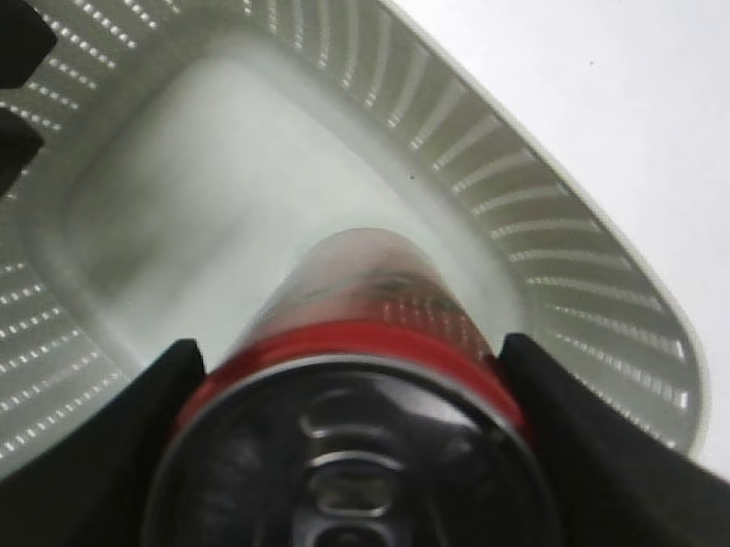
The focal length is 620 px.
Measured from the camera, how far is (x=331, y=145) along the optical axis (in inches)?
10.33

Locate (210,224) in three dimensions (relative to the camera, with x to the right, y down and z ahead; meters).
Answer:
(-0.066, -0.021, 0.265)

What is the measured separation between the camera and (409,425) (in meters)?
0.080

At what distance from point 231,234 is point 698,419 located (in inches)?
7.23

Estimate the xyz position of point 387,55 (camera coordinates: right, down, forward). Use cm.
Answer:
(0.8, -7.9, 22.4)

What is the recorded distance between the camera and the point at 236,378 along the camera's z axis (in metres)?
0.081

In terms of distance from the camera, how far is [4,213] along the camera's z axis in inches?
9.63

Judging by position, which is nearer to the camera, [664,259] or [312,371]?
[312,371]

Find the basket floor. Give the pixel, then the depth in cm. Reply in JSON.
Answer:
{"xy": [192, 220], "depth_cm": 26.5}

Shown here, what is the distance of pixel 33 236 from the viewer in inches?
10.00

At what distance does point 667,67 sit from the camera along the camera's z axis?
27.5cm

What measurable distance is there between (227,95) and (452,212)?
106 mm

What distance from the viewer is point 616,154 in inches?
10.84

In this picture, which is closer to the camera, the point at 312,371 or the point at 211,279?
the point at 312,371

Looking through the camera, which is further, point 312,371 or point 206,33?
point 206,33

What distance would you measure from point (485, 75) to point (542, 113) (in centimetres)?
3.0

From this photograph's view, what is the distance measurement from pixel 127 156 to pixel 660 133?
0.757 ft

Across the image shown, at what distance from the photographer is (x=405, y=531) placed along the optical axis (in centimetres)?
7.9
